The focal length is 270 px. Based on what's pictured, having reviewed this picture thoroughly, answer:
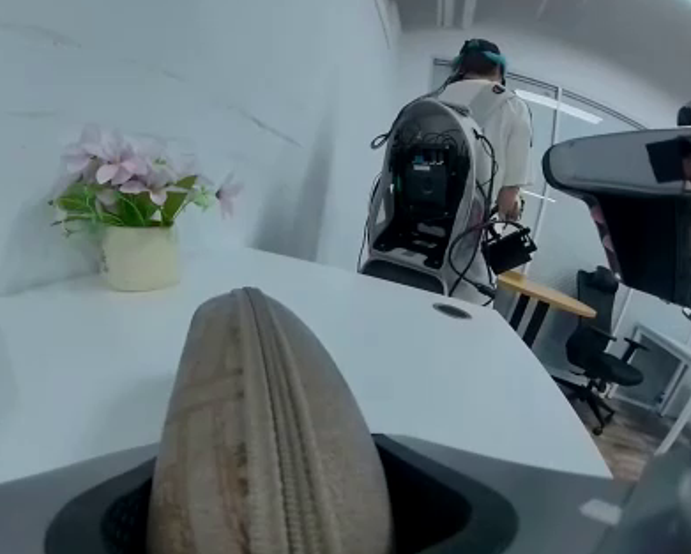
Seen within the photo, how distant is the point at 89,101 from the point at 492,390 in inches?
21.66

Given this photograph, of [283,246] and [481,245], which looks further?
[283,246]

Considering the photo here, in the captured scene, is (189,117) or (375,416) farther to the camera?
(189,117)

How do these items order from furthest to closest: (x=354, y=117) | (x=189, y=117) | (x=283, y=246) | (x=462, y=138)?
(x=354, y=117)
(x=283, y=246)
(x=462, y=138)
(x=189, y=117)

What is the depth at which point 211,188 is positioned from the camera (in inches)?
12.27

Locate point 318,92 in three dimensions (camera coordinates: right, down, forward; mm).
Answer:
(-62, -612, 819)

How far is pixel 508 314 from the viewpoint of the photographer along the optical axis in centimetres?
182.1

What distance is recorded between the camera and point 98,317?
0.588 feet

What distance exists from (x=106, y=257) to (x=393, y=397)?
33.9cm

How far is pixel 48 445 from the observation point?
6.3 cm

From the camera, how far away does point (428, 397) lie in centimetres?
19.8

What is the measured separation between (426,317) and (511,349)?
0.404 feet

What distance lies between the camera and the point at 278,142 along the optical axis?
2.190ft

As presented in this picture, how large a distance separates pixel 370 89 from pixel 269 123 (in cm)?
101.5

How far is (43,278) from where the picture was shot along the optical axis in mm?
200

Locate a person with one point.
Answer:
[504, 133]

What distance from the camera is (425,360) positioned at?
25.6 cm

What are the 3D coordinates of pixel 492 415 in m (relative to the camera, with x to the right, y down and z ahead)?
(0.122, 0.104, 0.191)
